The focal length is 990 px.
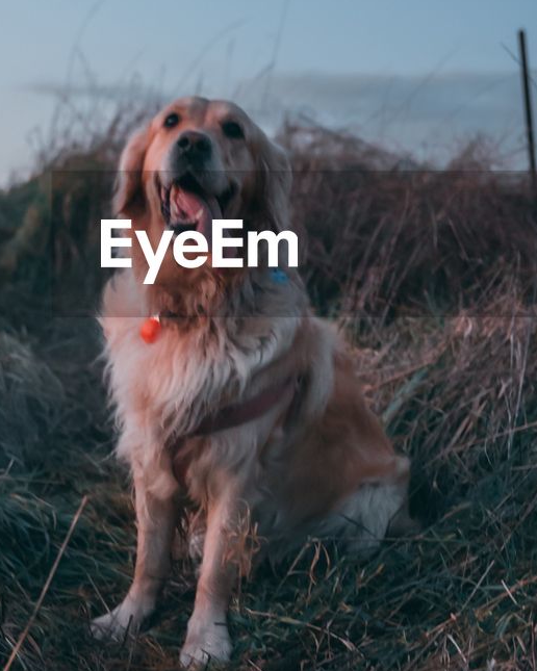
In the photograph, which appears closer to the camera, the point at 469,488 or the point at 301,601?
the point at 301,601

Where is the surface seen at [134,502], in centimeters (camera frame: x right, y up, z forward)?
(-48, -59, 356)

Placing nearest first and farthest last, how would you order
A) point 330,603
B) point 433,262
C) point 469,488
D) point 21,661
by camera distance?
point 21,661, point 330,603, point 469,488, point 433,262

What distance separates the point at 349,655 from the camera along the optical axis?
8.79ft

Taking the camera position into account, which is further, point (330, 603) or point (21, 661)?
point (330, 603)

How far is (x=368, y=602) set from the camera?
2.98 m

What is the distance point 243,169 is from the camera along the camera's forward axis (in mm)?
3169

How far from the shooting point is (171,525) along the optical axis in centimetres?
316

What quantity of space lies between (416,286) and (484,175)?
1328 mm

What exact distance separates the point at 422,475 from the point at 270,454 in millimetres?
872

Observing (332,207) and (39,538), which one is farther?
(332,207)

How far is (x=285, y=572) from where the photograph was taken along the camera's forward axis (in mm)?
3291

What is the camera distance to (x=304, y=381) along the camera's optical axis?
3.22m

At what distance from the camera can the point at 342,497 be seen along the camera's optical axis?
3368 mm

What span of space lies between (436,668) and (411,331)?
242 centimetres

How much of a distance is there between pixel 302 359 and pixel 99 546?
3.24 ft

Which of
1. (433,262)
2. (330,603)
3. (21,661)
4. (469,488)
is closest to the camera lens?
(21,661)

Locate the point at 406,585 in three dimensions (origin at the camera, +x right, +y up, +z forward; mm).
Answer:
(399, -723, 2993)

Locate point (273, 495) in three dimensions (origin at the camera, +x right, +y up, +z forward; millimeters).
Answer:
(12, -504, 3202)

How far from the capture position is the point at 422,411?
3.94 m

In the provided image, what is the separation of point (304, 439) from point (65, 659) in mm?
1037

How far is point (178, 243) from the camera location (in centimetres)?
311

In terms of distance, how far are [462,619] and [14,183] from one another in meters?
5.44
